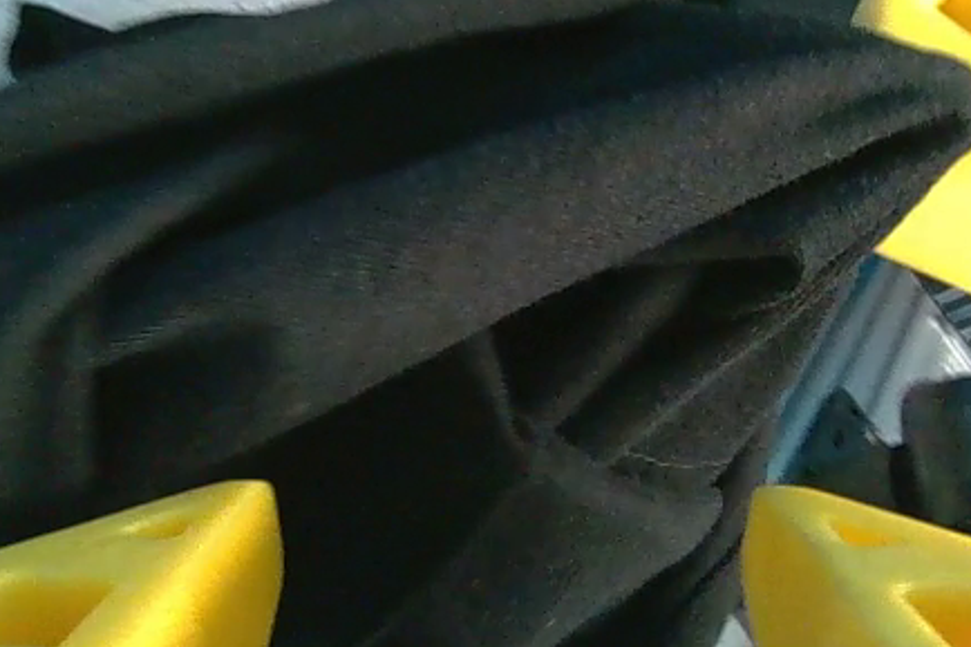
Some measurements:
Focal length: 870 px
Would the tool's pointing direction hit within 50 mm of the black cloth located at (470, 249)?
yes
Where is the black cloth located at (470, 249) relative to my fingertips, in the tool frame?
5 mm left, 26 mm up, 15 mm forward
